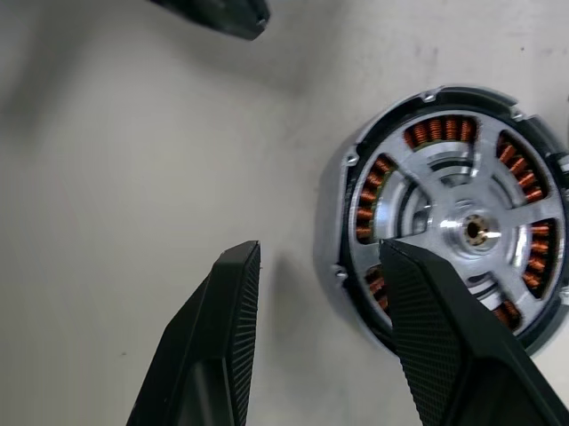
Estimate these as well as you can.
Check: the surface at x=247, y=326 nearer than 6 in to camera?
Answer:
Yep.
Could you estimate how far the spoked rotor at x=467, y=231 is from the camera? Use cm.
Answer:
12.2
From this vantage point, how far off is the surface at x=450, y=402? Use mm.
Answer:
63
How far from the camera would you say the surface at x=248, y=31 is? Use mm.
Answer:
112
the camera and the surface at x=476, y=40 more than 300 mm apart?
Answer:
Nope.
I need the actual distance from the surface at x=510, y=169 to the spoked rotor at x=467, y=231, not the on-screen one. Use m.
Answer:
0.030
